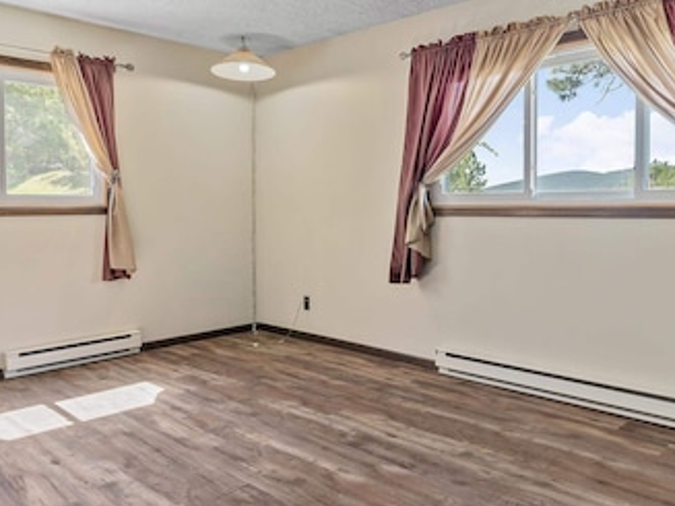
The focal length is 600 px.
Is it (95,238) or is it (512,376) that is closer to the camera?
(512,376)

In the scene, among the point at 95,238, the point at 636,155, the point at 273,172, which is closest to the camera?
the point at 636,155

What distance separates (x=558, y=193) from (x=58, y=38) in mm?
3703

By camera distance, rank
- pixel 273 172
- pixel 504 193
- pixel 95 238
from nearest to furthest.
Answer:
pixel 504 193 → pixel 95 238 → pixel 273 172

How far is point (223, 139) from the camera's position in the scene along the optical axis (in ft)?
17.8

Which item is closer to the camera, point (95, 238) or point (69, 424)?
point (69, 424)

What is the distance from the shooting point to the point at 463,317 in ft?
13.6

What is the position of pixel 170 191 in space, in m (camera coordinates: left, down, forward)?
(1.41, -0.53, 5.09)

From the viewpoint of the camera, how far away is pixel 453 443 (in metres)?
3.05

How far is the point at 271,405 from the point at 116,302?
6.12 feet

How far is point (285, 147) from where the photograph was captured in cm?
538

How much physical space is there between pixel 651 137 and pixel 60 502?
11.2 feet

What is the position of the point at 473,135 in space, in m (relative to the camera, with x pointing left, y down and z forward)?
(-0.91, -0.78, 3.90)

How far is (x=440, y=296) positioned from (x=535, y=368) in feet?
2.74

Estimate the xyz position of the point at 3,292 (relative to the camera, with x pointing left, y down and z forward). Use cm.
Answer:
(230, 26, 422)

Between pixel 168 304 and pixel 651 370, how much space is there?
3682mm

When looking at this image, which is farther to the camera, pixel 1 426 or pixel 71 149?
pixel 71 149

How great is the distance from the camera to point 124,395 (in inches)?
152

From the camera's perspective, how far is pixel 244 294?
18.7 ft

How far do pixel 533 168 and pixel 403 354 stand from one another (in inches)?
66.4

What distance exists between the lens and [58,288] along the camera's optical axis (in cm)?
449

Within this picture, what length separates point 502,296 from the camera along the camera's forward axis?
3.92 metres

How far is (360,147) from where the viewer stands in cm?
476
